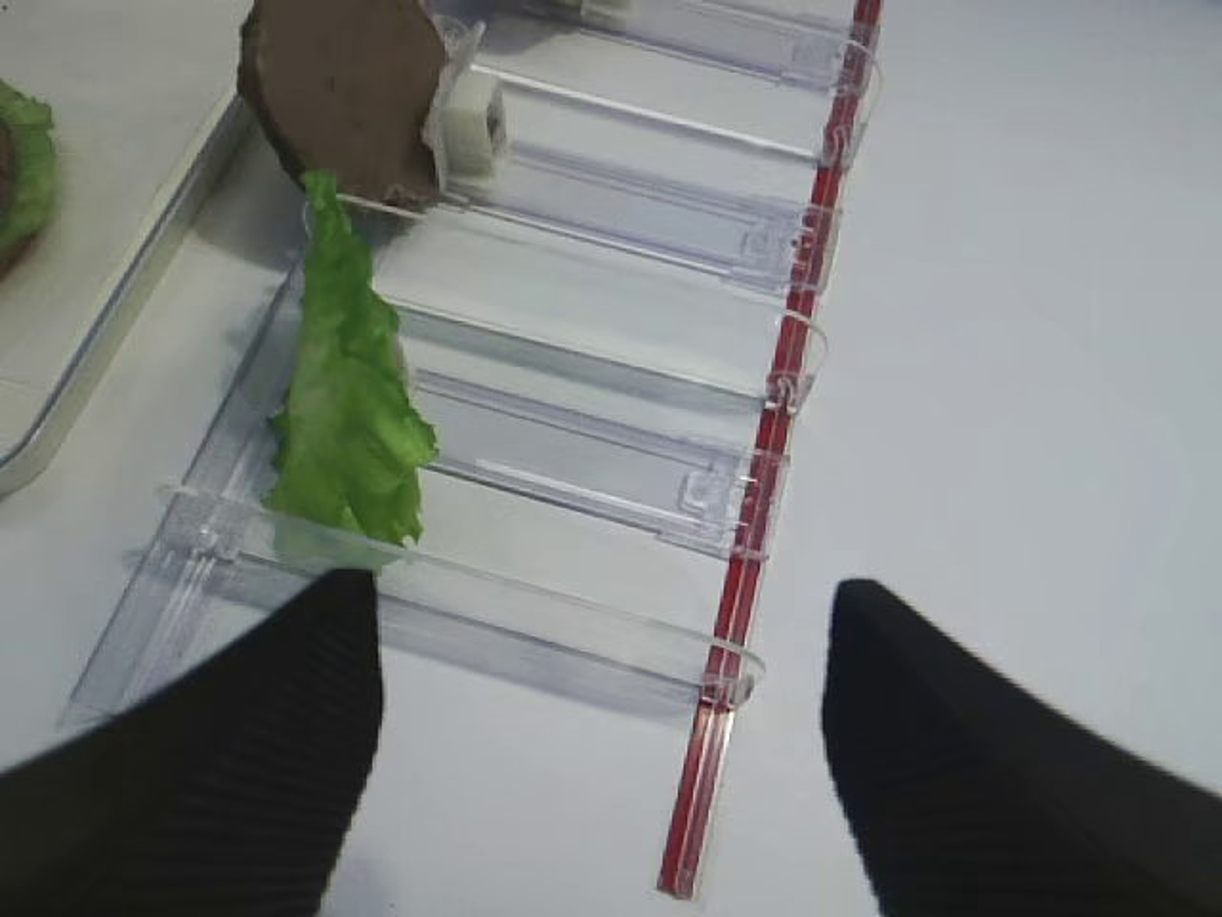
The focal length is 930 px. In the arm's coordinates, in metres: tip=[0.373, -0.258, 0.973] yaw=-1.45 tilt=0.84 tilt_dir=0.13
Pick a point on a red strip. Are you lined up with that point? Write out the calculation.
Red strip: at (715, 717)
Going straight down, the gripper lands at: (617, 774)
Error right in the picture ≈ 0.029 m
Error up in the picture ≈ 0.017 m
Picture right, in the arm's axes = (cos(yaw), sin(yaw)) = (cos(-1.45), sin(-1.45)) = (0.121, -0.993)
Picture up, in the arm's axes = (-sin(yaw), cos(yaw)) = (0.993, 0.121)
Move = error right * picture right + error up * picture up = 0.029 * (0.121, -0.993) + 0.017 * (0.993, 0.121) = (0.020, -0.027) m
Goal = tip + move = (0.373, -0.258) + (0.020, -0.027) = (0.393, -0.285) m
Length of the move = sqrt(0.020^2 + (-0.027)^2) = 0.034 m
Lined up (within 0.02 m)? 0.034 >= 0.02, so no
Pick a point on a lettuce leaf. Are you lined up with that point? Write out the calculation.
Lettuce leaf: at (27, 119)
Going straight down, the gripper lands at: (617, 774)
Error right in the picture ≈ -0.212 m
Error up in the picture ≈ 0.218 m
Picture right, in the arm's axes = (cos(yaw), sin(yaw)) = (cos(-1.45), sin(-1.45)) = (0.121, -0.993)
Picture up, in the arm's axes = (-sin(yaw), cos(yaw)) = (0.993, 0.121)
Move = error right * picture right + error up * picture up = -0.212 * (0.121, -0.993) + 0.218 * (0.993, 0.121) = (0.191, 0.237) m
Goal = tip + move = (0.373, -0.258) + (0.191, 0.237) = (0.564, -0.021) m
Length of the move = sqrt(0.191^2 + 0.237^2) = 0.304 m
Lined up (within 0.02 m)? 0.304 >= 0.02, so no
